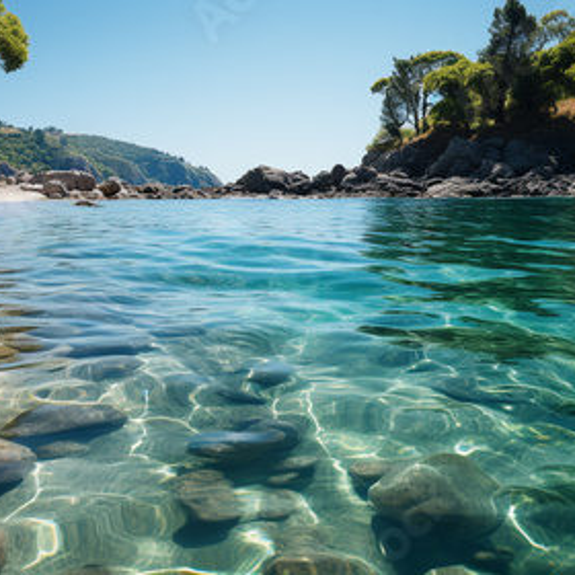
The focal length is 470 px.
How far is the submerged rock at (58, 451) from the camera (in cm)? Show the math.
Edges: (35, 452), (89, 446)
Actual size ~ 24.4 cm
Size in pixels = sqrt((89 - 35)**2 + (452 - 446)**2) = 54 px
Distance = focal length * actual size / size in pixels = 470 * 24.4 / 54 = 212.4 cm
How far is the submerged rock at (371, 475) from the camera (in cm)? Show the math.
Edges: (357, 491), (392, 461)
Actual size ~ 19.7 cm
Size in pixels = sqrt((392 - 357)**2 + (491 - 461)**2) = 46 px
Distance = focal length * actual size / size in pixels = 470 * 19.7 / 46 = 201.3 cm
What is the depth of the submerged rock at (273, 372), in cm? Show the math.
Edges: (246, 379), (294, 368)
Actual size ~ 31.2 cm
Size in pixels = sqrt((294 - 246)**2 + (379 - 368)**2) = 49 px
Distance = focal length * actual size / size in pixels = 470 * 31.2 / 49 = 299.3 cm
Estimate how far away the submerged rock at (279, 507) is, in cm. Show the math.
Edges: (258, 505), (298, 505)
Actual size ~ 15.2 cm
Size in pixels = 298 - 258 = 40 px
Distance = focal length * actual size / size in pixels = 470 * 15.2 / 40 = 178.6 cm
